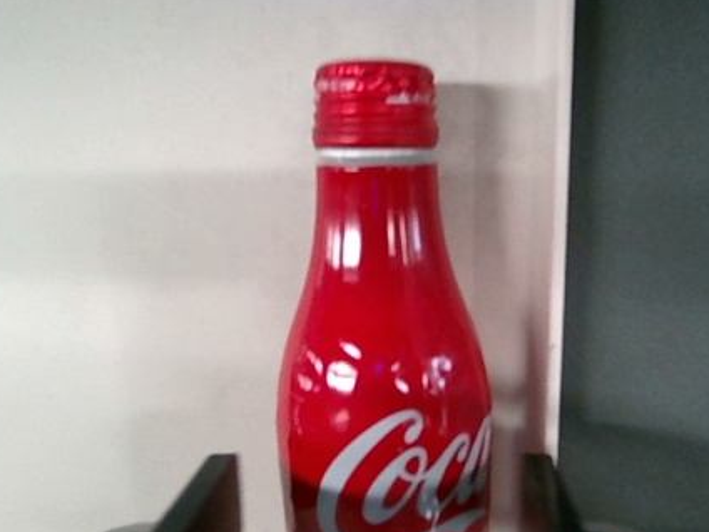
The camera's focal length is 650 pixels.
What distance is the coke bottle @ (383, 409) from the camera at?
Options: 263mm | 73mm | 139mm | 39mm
139mm
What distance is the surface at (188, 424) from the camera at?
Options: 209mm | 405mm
209mm
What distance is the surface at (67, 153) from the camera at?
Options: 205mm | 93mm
205mm
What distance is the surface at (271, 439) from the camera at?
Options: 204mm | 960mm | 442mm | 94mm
204mm
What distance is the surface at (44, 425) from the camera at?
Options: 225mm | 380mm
225mm
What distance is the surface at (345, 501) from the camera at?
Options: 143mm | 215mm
143mm
